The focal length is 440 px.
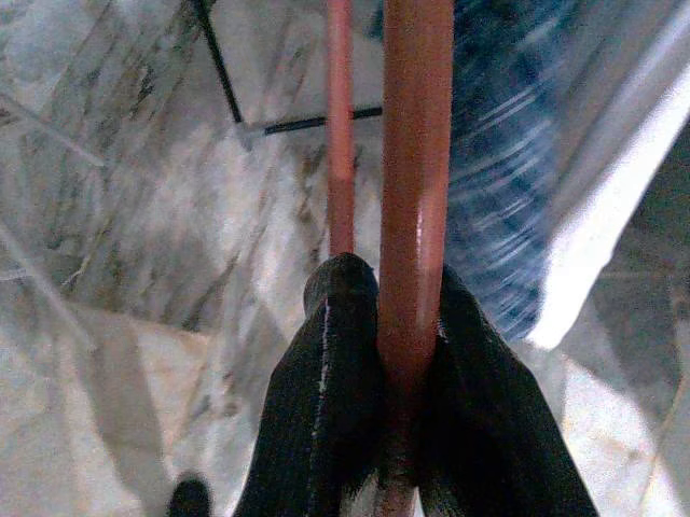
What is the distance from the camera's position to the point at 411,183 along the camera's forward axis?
0.200 ft

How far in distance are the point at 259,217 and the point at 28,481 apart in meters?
0.581

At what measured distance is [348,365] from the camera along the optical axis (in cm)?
5.9

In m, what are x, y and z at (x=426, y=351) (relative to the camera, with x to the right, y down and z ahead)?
(0.012, 0.014, 0.063)

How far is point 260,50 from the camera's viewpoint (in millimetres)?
1003

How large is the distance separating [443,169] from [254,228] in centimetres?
80.4

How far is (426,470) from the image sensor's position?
0.064 m

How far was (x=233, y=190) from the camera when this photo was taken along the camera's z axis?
2.872 ft

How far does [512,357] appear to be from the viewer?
0.063 meters

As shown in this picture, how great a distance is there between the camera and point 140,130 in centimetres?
94.6

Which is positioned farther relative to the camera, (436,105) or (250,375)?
(250,375)

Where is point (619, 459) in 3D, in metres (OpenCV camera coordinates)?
(0.427, 0.318, 0.675)

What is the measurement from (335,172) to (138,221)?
829 mm

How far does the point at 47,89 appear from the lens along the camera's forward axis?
39.76 inches

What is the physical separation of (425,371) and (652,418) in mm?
824

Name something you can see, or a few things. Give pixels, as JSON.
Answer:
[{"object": "hanger", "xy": [416, 172]}]

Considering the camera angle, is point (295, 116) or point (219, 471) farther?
point (295, 116)

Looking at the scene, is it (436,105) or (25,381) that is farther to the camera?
(25,381)
